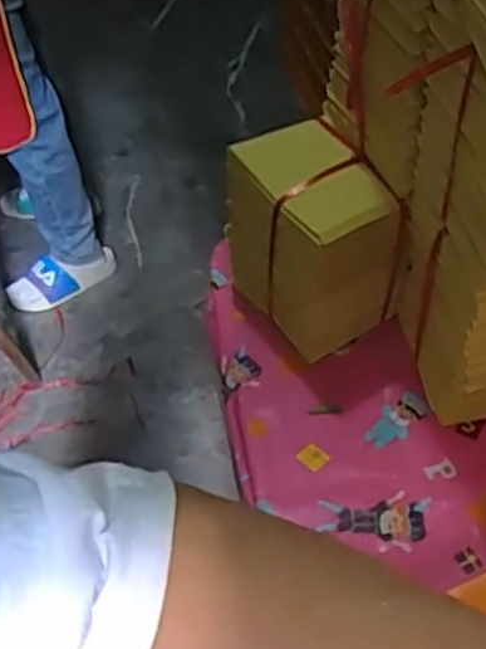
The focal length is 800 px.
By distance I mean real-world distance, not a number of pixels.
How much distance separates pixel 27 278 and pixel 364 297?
1283 millimetres

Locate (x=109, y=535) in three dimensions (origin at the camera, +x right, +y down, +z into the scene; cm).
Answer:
(-4.3, 6.9, 27.0)

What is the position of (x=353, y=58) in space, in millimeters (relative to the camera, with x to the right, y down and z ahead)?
(79, -190, 571)

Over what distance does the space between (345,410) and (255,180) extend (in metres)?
0.192

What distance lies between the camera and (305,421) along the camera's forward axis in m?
0.616

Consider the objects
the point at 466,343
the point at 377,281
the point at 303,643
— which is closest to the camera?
the point at 303,643

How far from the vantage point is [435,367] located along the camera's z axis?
0.590m

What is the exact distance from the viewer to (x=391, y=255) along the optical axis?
1.979 ft

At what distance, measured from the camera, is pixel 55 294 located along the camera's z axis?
5.831 feet

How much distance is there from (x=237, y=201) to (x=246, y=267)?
5.8 cm

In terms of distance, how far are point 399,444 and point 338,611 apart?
36.3 centimetres

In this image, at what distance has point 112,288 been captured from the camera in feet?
6.020

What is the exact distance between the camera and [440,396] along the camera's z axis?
580 mm

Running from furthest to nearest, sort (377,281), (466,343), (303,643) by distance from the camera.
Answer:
(377,281) > (466,343) > (303,643)

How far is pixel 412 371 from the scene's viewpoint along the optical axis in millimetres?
633

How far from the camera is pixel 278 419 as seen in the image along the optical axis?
62.2 centimetres

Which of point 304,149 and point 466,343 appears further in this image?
point 304,149

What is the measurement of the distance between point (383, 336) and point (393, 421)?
85 mm

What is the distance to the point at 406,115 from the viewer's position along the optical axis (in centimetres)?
52.7

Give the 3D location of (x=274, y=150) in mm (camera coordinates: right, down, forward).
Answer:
(25, -133, 617)

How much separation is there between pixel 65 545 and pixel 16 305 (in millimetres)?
1574
